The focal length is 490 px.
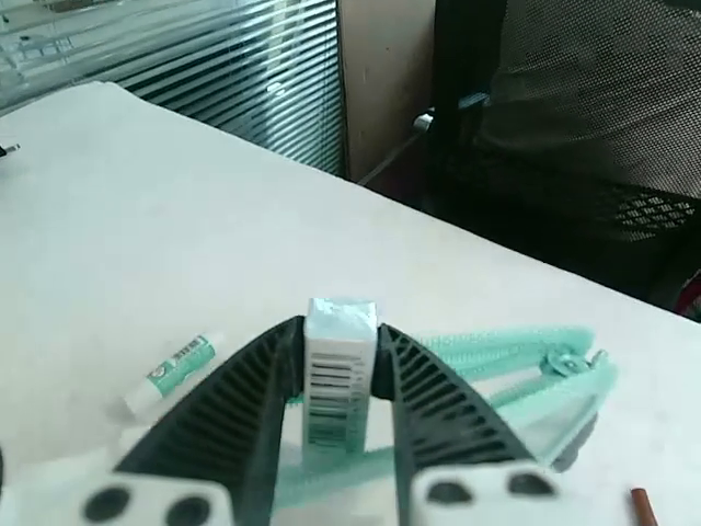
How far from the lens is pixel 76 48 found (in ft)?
2.535

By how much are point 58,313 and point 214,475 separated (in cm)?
38.3

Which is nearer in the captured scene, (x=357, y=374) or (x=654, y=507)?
(x=357, y=374)

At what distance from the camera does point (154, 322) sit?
0.396 m

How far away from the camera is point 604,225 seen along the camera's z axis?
72.6 cm

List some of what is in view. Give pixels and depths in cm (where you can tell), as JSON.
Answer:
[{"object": "dark mesh chair", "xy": [569, 121]}, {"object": "pouch", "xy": [515, 352]}, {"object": "white eraser", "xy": [335, 378], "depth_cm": 12.9}]

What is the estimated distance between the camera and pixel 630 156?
25.83 inches

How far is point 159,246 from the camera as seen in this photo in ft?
1.510

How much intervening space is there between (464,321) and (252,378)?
13.61 inches

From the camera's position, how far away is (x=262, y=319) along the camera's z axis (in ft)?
1.337

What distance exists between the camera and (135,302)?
40.9 centimetres

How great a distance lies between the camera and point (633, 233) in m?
0.724

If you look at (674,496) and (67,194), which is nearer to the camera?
(674,496)

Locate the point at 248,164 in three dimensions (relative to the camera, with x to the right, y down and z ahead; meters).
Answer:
(-0.132, -0.114, 0.570)

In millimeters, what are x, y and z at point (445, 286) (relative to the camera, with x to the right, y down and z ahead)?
(77, 21, 459)

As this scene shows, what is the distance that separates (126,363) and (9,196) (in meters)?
0.260

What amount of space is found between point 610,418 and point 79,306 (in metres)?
0.427

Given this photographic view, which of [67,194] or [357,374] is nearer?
[357,374]
